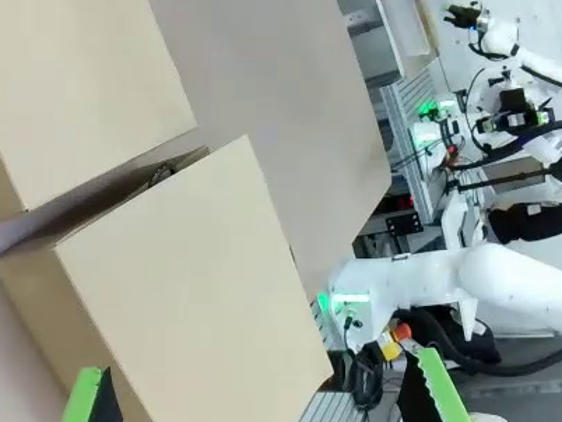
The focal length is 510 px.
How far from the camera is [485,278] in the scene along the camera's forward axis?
2.942 feet

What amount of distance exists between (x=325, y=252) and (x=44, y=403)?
51.4 centimetres

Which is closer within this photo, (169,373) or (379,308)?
(169,373)

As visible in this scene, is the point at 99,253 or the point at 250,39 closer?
the point at 99,253

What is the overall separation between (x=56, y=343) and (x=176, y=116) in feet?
0.623

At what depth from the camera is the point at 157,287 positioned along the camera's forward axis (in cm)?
32.7

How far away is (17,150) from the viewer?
0.834 ft

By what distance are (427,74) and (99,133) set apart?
2532 mm

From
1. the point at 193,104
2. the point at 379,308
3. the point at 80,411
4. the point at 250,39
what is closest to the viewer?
the point at 80,411

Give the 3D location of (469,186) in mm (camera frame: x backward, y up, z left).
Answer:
(-2374, 127, -922)

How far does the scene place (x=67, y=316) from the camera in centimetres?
29.1

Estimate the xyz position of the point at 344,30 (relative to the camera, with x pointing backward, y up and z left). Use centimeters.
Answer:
(-104.5, 39.0, -14.1)

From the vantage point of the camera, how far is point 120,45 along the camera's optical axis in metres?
0.337

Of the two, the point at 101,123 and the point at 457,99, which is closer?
the point at 101,123

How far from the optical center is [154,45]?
37.0 cm

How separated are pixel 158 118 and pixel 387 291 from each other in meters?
0.768

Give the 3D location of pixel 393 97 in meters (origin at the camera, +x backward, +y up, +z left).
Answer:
(-1.918, 0.445, -0.442)

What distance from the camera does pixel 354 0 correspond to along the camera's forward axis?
307.2 cm

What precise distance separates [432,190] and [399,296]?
1195mm

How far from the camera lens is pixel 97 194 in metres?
0.408

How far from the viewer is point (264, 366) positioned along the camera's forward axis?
1.347ft

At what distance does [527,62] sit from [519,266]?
3.698ft

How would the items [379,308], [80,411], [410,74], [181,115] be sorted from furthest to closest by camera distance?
[410,74], [379,308], [181,115], [80,411]
